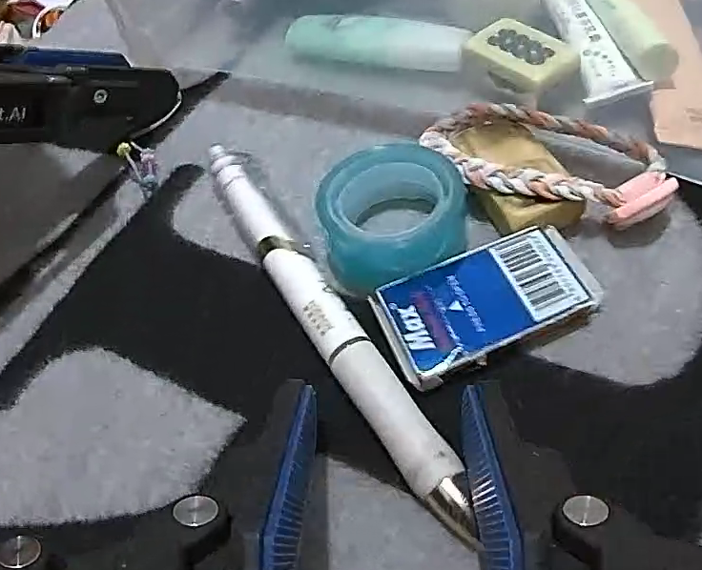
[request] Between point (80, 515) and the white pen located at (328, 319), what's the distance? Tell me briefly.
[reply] Roughly 81 mm in a straight line.
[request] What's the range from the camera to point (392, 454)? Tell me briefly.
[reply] I'd estimate 122 mm.
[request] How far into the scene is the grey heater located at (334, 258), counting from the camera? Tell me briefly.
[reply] I can't answer that: there isn't a grey heater in the photo.
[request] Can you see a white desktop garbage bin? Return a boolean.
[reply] false
